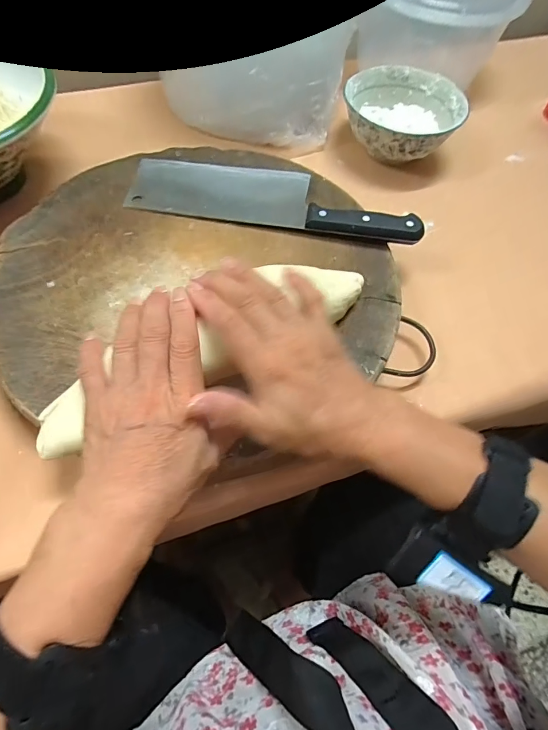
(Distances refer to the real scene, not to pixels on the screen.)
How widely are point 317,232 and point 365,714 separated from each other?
370 mm

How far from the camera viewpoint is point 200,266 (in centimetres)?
36.5

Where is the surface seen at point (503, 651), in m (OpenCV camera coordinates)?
(0.212, 0.265, 0.368)

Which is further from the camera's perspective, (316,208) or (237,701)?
(316,208)

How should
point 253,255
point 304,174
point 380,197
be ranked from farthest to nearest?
point 380,197 > point 304,174 > point 253,255

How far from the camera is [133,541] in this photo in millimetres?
210

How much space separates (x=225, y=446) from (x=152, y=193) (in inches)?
11.10

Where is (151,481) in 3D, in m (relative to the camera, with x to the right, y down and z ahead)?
(-0.068, 0.064, 0.220)

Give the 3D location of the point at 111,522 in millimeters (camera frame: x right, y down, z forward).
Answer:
(-84, 82, 206)

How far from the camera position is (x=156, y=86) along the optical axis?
533 millimetres

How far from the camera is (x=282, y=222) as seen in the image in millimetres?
386

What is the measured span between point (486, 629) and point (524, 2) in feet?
2.529

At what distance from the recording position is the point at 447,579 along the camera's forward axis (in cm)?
24.7

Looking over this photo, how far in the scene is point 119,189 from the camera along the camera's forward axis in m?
0.416

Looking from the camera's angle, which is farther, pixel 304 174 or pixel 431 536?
pixel 304 174

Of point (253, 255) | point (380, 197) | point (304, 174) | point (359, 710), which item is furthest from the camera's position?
point (380, 197)

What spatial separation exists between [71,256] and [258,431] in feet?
0.824

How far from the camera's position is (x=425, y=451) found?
0.238 metres

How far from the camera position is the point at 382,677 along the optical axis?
26.4 centimetres

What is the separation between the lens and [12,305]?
33.3 centimetres

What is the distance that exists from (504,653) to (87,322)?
0.475 metres

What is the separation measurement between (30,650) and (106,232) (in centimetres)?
32.5

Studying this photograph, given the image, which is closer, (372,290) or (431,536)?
(431,536)
